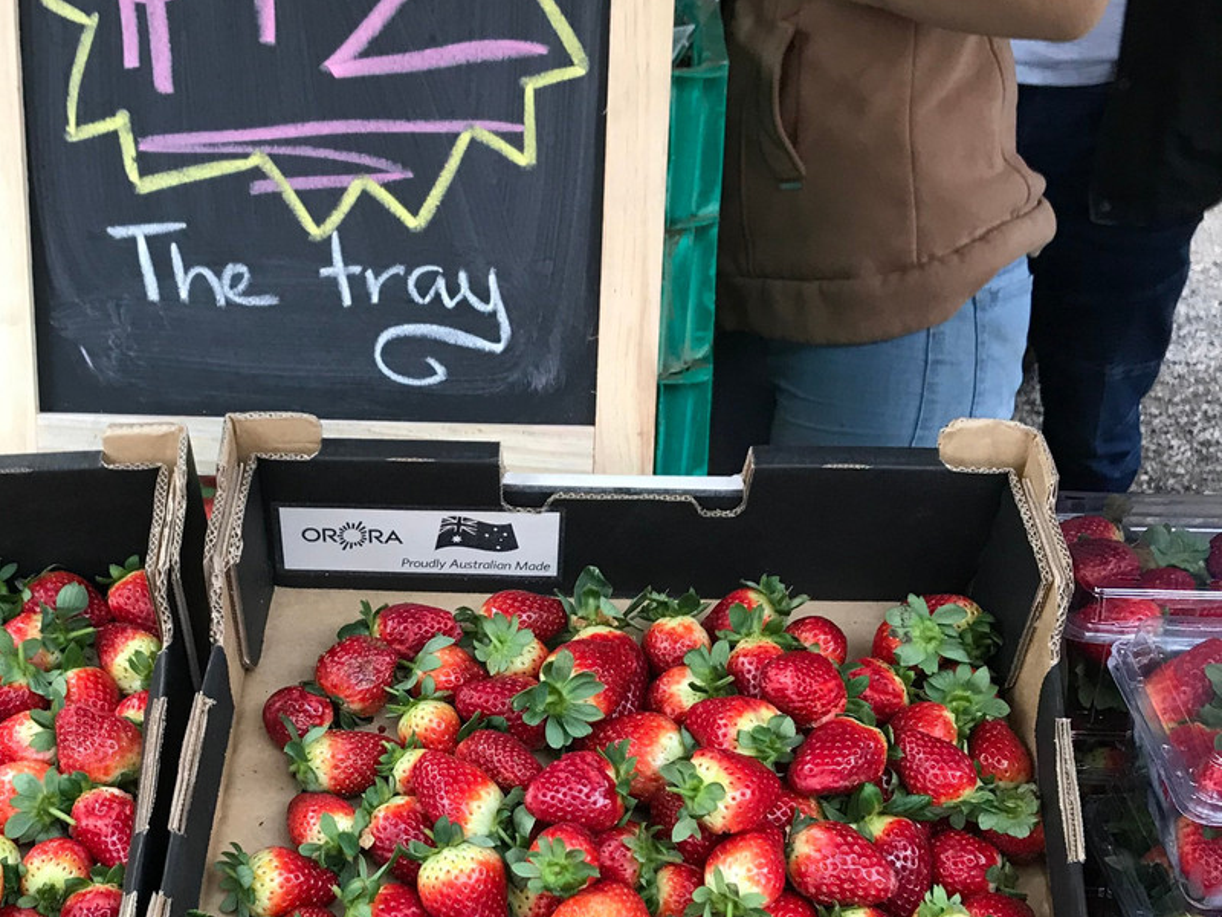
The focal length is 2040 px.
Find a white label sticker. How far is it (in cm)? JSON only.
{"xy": [419, 543], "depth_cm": 77.9}
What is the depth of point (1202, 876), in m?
0.643
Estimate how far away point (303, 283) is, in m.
0.779
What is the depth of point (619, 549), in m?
0.773
